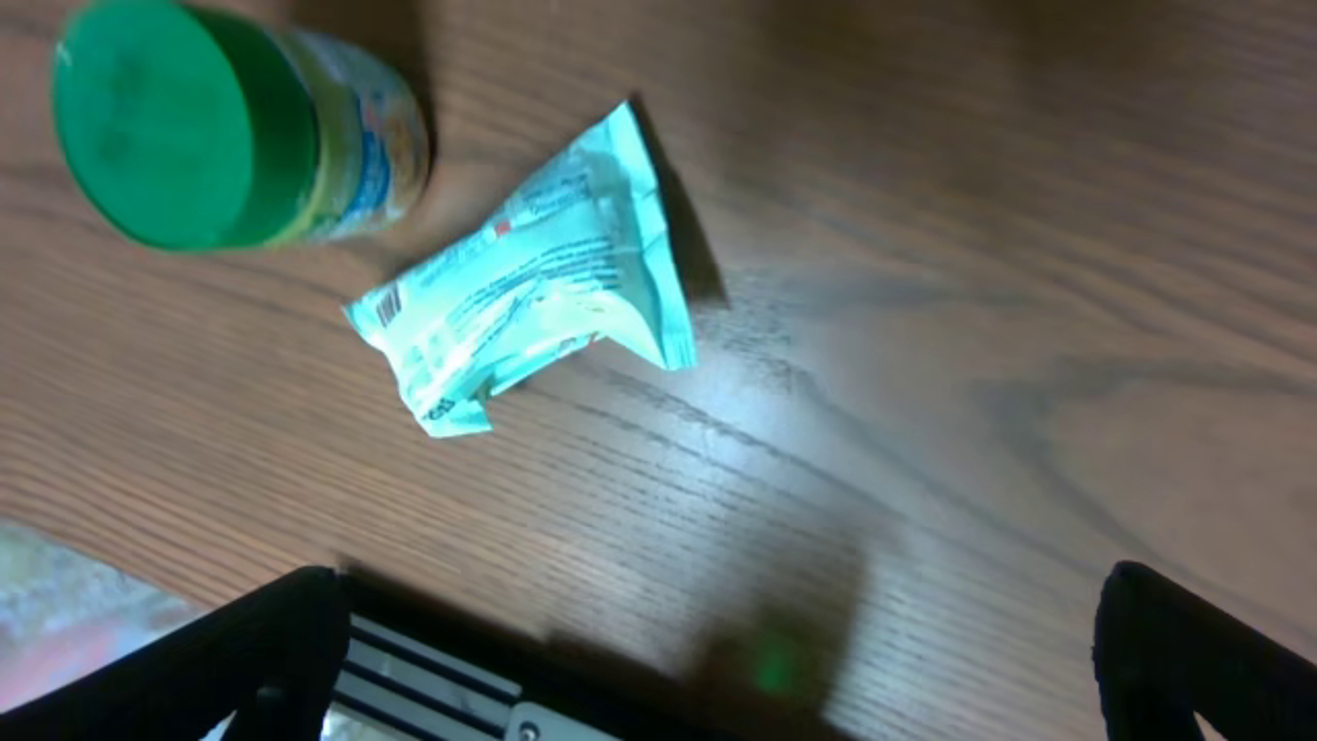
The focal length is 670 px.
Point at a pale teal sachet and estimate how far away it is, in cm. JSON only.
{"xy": [556, 280], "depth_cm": 19.8}
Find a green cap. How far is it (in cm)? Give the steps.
Location: (186, 116)
Edges: (56, 125), (313, 125)
Apparent span = 313 - 56 = 257 px
Actual span ≈ 7.0 cm
Distance from the camera = focal length × actual span / apparent span = 670 × 7.0 / 257 = 18.2 cm
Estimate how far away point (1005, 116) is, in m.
0.198
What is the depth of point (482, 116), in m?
0.237
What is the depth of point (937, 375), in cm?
22.2
